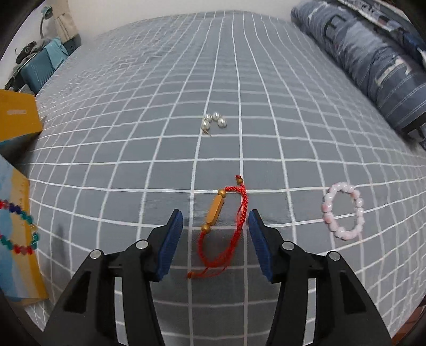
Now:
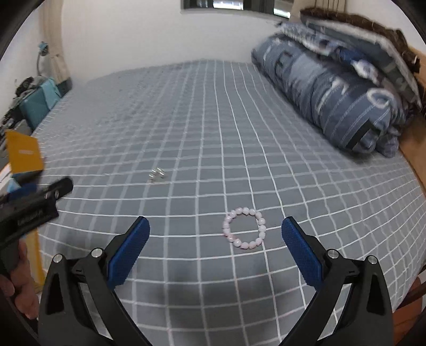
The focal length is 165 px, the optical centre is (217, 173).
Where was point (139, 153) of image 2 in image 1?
[177, 94]
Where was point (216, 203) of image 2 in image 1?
[309, 173]
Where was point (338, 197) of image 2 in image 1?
[406, 182]
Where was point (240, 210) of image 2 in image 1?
[340, 185]
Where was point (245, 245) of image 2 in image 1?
[348, 234]
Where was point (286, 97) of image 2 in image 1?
[335, 61]
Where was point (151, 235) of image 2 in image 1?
[217, 225]
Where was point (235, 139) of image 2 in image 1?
[302, 91]
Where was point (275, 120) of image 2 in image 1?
[334, 82]
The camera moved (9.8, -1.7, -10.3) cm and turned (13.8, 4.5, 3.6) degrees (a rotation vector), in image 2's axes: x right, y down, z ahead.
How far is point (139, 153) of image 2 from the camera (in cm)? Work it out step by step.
Match in image 1: (177, 94)
Lens distortion: too large to triangulate
Depth: about 37.1 cm
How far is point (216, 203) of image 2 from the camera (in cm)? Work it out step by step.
Match in image 1: (309, 173)
Lens distortion: too large to triangulate
Depth: about 27.9 cm
